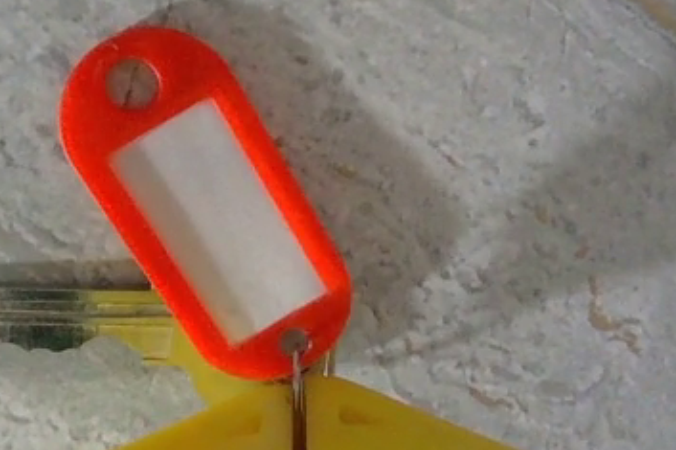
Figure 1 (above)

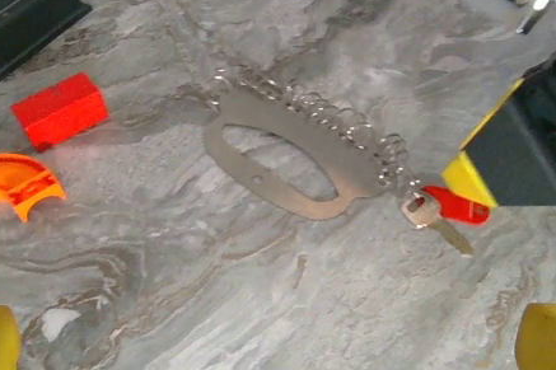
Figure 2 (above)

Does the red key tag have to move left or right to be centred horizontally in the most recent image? Left
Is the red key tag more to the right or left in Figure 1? Left
